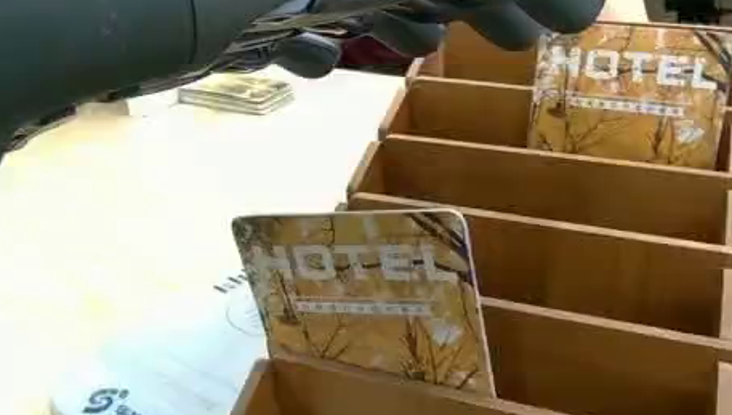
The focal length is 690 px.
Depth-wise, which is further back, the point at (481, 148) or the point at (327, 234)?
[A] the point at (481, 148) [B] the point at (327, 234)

A

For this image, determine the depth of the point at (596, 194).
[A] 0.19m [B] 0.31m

A

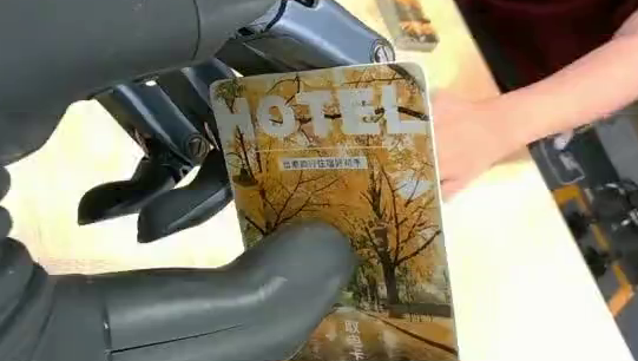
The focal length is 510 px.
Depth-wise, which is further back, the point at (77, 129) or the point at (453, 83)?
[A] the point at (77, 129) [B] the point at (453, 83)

B

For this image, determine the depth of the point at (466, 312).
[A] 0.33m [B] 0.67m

A

